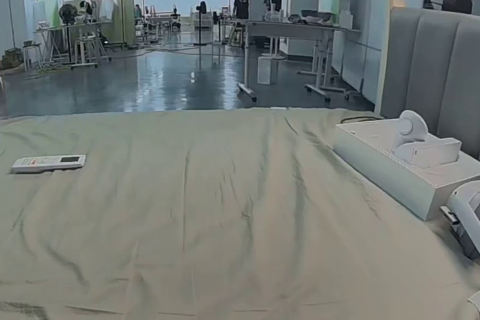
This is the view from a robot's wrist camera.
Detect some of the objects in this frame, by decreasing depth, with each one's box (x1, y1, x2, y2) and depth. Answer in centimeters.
white remote control: [11, 154, 86, 173], 65.5 cm
white VR controller: [392, 109, 461, 168], 52.2 cm

